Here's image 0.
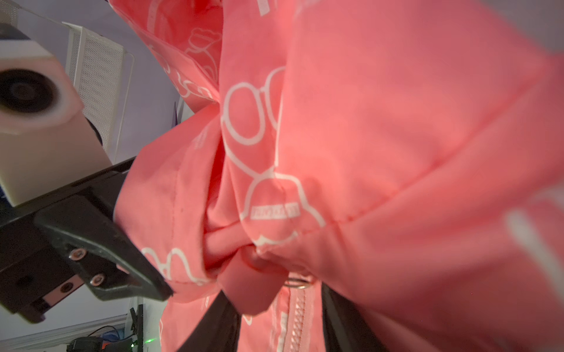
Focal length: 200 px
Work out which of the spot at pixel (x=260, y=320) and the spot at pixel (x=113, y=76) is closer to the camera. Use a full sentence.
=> In the depth comparison of the spot at pixel (x=260, y=320) and the spot at pixel (x=113, y=76), the closer one is the spot at pixel (x=260, y=320).
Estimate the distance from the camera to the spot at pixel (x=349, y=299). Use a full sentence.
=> The spot at pixel (x=349, y=299) appears at a camera distance of 7.5 cm.
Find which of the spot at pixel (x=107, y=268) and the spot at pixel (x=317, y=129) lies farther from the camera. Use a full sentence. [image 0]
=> Of the spot at pixel (x=107, y=268) and the spot at pixel (x=317, y=129), the more remote from the camera is the spot at pixel (x=107, y=268).
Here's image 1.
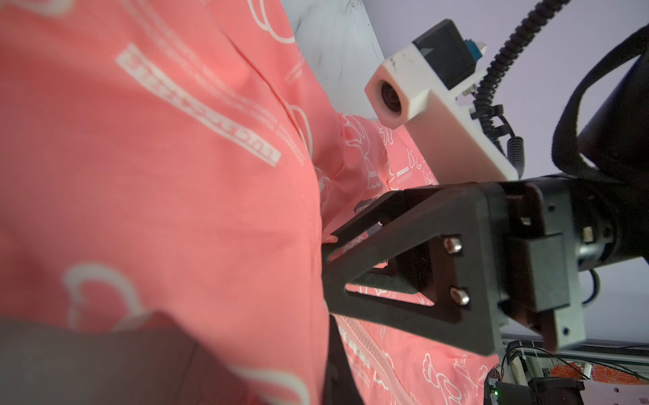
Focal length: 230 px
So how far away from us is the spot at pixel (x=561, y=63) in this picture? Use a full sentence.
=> The spot at pixel (x=561, y=63) lies at roughly 41.8 cm from the camera.
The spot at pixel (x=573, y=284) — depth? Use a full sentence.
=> Measured from the camera, the spot at pixel (x=573, y=284) is 10.0 cm away.
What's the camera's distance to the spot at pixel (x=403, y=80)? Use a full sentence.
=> The distance between the camera and the spot at pixel (x=403, y=80) comes out to 12.7 cm.
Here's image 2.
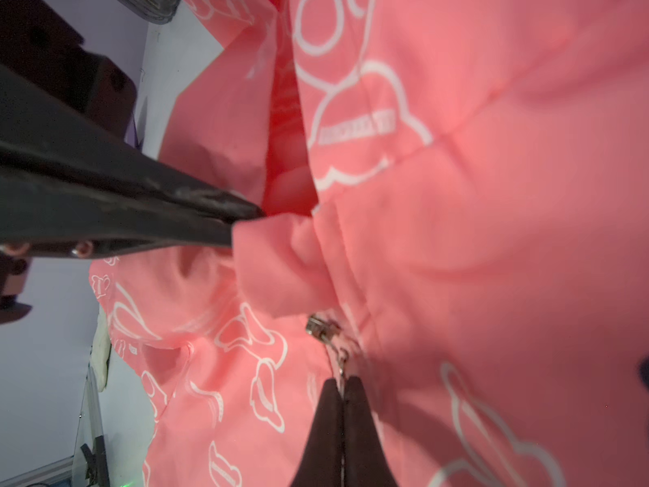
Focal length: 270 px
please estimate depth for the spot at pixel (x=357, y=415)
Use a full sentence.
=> The distance from the camera to the spot at pixel (x=357, y=415) is 7.5 cm.
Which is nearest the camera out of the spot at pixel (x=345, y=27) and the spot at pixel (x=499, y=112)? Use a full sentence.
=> The spot at pixel (x=345, y=27) and the spot at pixel (x=499, y=112) differ in depth, and the closer of them is the spot at pixel (x=499, y=112).
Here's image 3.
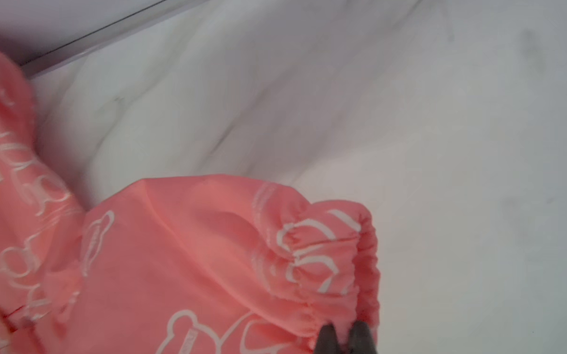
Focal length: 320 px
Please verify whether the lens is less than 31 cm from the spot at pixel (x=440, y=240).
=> Yes.
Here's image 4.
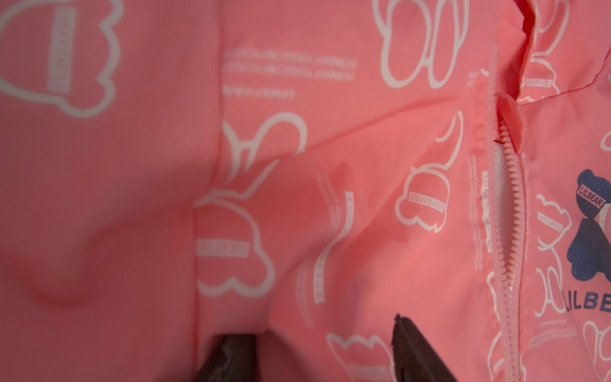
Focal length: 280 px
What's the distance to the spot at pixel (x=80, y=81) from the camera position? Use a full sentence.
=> In this image, the depth of the spot at pixel (x=80, y=81) is roughly 7.5 cm.
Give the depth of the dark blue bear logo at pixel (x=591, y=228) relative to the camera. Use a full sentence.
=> The image puts the dark blue bear logo at pixel (x=591, y=228) at a depth of 18.5 cm.
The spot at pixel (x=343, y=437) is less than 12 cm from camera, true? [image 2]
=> Yes.
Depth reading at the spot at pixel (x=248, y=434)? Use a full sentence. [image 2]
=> The range from the camera to the spot at pixel (x=248, y=434) is 15.0 cm.
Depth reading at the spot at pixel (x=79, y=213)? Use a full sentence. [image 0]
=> The image puts the spot at pixel (x=79, y=213) at a depth of 11.1 cm.
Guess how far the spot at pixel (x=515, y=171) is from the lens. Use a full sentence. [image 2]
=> The z-distance from the camera to the spot at pixel (x=515, y=171) is 5.9 cm.
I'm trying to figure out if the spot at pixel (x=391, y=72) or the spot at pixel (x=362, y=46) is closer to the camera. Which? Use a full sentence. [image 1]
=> Of the two, the spot at pixel (x=391, y=72) and the spot at pixel (x=362, y=46), the one nearest the camera is the spot at pixel (x=391, y=72).
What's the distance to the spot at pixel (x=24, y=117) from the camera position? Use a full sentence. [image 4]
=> The camera is separated from the spot at pixel (x=24, y=117) by 7.3 cm.
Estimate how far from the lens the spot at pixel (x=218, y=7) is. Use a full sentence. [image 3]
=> The spot at pixel (x=218, y=7) sits 29.1 cm from the camera.
